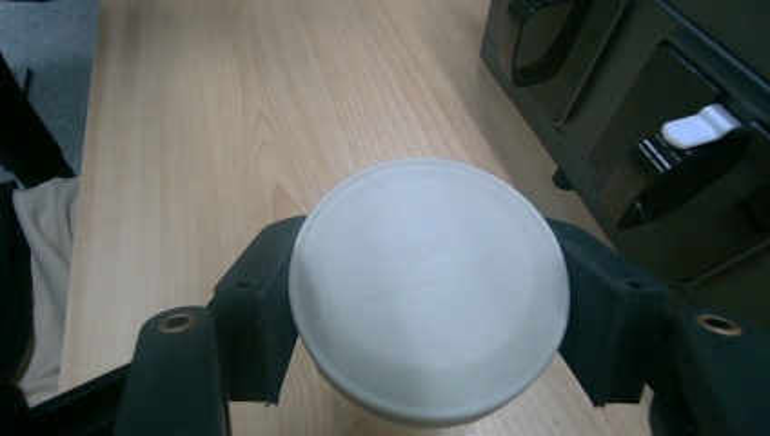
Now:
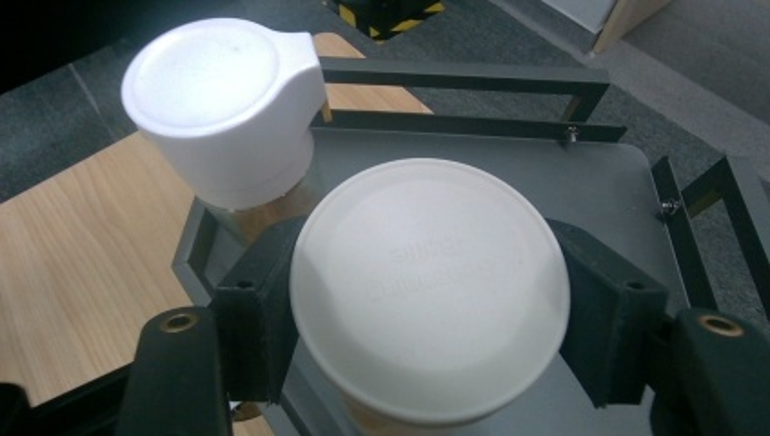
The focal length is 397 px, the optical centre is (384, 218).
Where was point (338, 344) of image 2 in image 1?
moved
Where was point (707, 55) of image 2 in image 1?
out of view
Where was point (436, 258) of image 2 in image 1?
moved
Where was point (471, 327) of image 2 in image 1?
moved
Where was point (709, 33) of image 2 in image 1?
out of view
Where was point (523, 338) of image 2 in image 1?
moved
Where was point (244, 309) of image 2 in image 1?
on the gripper
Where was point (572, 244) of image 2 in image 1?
on the gripper
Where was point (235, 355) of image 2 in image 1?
on the gripper
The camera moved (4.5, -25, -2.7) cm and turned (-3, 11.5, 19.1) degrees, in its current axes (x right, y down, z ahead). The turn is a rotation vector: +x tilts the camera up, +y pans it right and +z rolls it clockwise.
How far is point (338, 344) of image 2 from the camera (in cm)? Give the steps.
Same point in image 1: it moved, so can't triangulate
Depth ≈ 8.0 cm
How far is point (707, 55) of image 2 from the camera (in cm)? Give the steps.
Same point in image 1: out of view, so can't triangulate
Depth ≈ 157.5 cm
